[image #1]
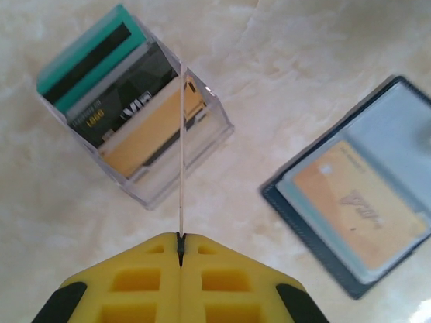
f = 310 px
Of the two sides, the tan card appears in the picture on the right.
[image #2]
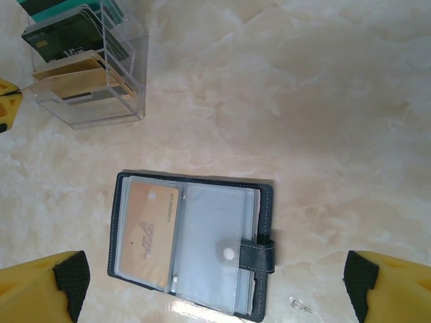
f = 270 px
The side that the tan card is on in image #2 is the left.
